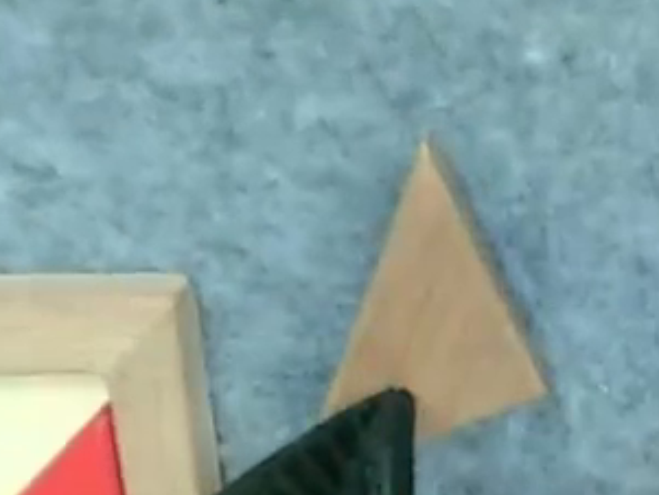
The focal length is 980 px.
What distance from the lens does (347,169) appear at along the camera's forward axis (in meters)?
0.120

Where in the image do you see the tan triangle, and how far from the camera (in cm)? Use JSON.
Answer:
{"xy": [436, 314], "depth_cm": 12.3}

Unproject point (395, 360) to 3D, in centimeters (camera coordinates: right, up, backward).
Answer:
(0.8, -1.4, -12.6)

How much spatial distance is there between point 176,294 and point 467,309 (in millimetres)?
35

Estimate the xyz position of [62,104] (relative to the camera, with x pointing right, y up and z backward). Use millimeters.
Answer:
(-31, 17, -123)

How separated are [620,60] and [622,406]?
44 mm

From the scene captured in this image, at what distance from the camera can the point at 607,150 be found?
113 millimetres

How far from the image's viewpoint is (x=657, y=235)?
11.5cm

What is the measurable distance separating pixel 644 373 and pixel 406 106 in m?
0.045

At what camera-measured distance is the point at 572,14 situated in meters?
0.109

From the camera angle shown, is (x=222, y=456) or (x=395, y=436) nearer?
(x=395, y=436)

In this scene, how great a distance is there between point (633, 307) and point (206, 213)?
0.054 m

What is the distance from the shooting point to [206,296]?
12.8 centimetres

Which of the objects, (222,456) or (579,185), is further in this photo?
(222,456)

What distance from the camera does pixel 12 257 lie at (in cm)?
13.1

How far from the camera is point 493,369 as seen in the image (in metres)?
0.124

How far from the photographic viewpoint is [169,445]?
0.126 m
